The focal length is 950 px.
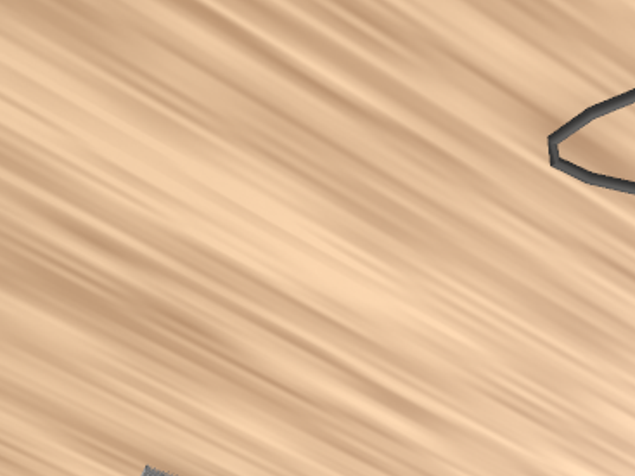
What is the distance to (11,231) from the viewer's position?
256mm

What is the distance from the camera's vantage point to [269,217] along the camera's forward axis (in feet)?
0.800

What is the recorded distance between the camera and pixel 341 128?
23.2 cm

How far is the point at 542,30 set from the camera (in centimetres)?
21.6

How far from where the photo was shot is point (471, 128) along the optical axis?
0.745ft
